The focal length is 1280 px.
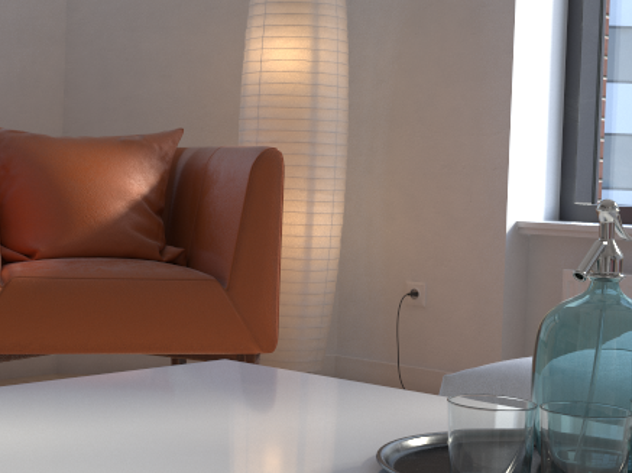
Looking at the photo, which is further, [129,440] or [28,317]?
[28,317]

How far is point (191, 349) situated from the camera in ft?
10.7

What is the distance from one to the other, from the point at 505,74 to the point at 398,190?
54 centimetres

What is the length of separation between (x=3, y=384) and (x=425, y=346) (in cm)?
141

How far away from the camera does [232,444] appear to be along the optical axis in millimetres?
1315

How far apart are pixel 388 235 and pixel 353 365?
474 millimetres

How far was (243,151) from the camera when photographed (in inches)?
136

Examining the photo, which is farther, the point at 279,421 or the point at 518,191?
the point at 518,191

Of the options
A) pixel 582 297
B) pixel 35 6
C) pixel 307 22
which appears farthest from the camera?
pixel 35 6

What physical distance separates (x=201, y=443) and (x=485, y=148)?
9.81ft

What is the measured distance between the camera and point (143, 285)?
3.22 meters

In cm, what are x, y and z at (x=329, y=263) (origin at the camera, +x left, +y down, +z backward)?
(-4, 9, -408)

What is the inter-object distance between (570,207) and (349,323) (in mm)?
846

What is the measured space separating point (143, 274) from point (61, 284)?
22 centimetres

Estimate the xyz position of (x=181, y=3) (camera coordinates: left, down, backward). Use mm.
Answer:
(469, -813, -4441)

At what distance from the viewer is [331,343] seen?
457cm

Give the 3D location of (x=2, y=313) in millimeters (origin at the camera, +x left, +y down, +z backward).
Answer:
(769, 189, -3093)

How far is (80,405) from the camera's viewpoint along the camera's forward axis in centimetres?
148

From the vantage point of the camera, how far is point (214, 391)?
1629 millimetres

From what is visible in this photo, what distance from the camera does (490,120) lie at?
4.17 m

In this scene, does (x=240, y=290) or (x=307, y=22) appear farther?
(x=307, y=22)

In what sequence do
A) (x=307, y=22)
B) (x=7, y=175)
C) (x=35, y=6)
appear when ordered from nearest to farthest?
(x=7, y=175), (x=307, y=22), (x=35, y=6)

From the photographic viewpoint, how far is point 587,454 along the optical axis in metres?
1.11
